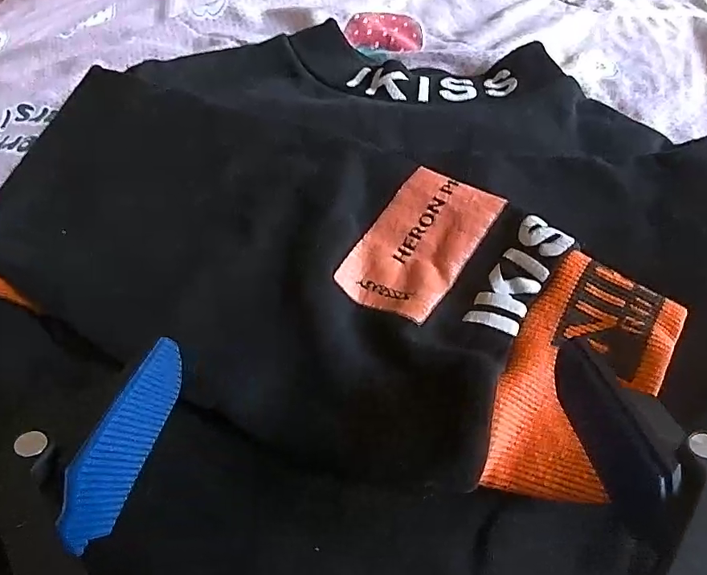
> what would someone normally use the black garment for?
wearing to keep warm
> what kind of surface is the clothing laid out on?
a patterned, light-coloured sheet
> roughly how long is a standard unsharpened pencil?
about 19 cm
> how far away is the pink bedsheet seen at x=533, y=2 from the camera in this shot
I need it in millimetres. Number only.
319
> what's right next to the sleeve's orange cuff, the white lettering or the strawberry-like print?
the white lettering
